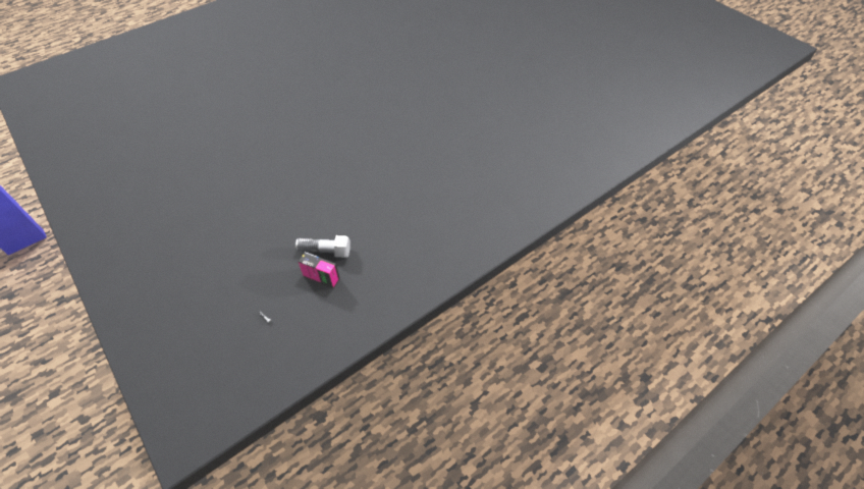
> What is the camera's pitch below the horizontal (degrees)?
53°.
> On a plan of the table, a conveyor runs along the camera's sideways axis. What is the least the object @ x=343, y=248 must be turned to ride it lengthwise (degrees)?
5°.
